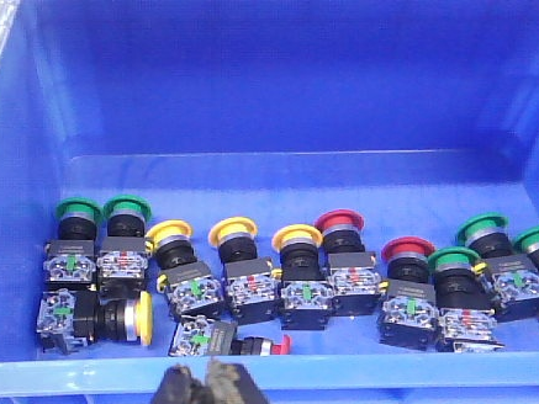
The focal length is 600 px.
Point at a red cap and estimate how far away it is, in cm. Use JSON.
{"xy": [339, 216], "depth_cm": 46.7}
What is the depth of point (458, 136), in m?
0.54
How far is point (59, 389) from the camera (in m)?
0.23
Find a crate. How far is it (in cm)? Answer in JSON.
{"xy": [421, 116], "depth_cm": 52.4}
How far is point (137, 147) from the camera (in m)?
0.54
